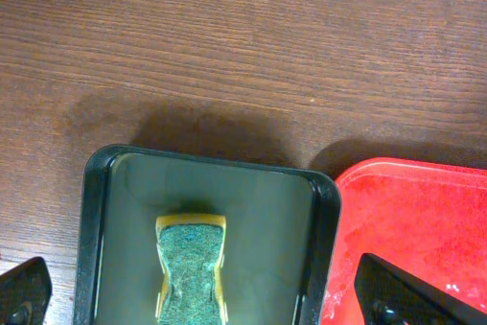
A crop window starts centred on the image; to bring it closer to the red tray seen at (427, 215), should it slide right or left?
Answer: Right
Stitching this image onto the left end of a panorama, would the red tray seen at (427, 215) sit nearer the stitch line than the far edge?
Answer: Yes
